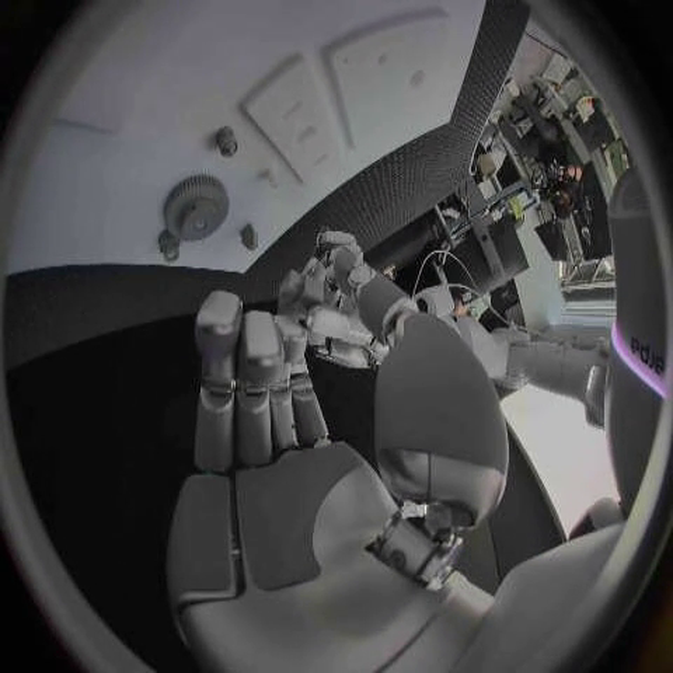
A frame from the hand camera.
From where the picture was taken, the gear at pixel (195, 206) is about 11.9 cm away.
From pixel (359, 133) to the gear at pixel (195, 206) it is 17.3 cm.
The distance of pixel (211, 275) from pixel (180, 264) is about 7.3 cm.
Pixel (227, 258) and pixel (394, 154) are 27.2 cm apart.
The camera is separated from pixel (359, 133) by 15.9 cm.
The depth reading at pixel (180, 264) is 18.0 cm.
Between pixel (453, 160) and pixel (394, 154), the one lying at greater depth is pixel (453, 160).
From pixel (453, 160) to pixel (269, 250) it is 40.5 cm.
